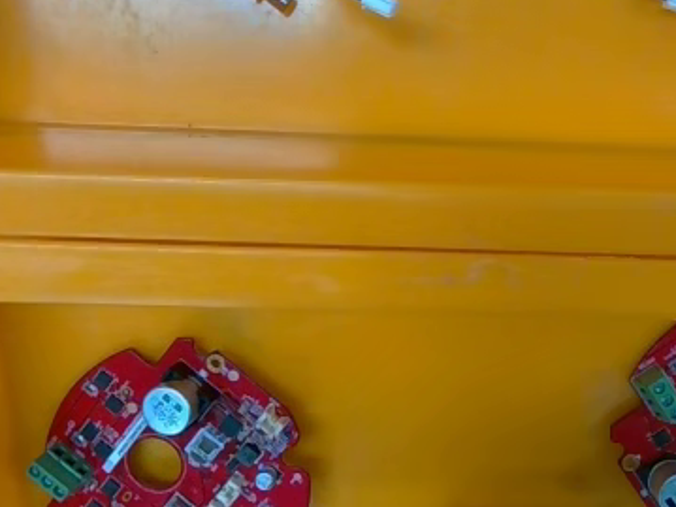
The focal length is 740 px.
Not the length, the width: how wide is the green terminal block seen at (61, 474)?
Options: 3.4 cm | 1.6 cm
1.6 cm
